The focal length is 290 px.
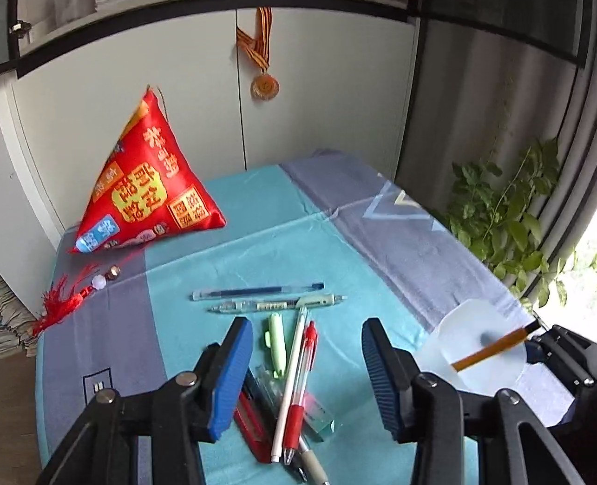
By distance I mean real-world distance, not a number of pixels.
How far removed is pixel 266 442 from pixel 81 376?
0.675ft

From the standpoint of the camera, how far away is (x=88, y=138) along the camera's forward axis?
46.9 cm

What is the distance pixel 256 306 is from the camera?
0.28 metres

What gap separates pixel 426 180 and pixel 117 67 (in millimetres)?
971

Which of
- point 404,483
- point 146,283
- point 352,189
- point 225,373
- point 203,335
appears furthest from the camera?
point 352,189

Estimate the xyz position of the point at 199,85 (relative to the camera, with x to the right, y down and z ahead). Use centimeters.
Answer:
(-21.8, -34.2, 52.8)

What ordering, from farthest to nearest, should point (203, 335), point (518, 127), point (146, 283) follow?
point (518, 127) → point (146, 283) → point (203, 335)

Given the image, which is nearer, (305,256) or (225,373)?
(225,373)

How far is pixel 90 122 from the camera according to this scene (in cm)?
45.1

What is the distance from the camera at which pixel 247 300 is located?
28.7cm

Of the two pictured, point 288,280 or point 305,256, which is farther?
point 305,256

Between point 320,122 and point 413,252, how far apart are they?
0.51 meters

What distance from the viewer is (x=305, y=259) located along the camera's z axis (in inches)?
13.34

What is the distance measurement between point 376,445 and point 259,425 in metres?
0.10

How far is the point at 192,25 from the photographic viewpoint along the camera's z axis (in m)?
0.43

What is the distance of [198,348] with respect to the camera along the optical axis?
250 millimetres

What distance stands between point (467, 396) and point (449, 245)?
0.34 metres

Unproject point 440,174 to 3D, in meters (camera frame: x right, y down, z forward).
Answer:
(0.467, -0.229, 0.846)

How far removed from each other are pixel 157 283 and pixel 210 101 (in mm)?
446

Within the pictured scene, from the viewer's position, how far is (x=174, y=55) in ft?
1.50

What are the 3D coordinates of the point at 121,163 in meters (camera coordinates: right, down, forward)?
(-0.206, -0.093, 0.277)

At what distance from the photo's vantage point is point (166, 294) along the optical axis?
0.969ft

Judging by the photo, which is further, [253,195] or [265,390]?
[253,195]
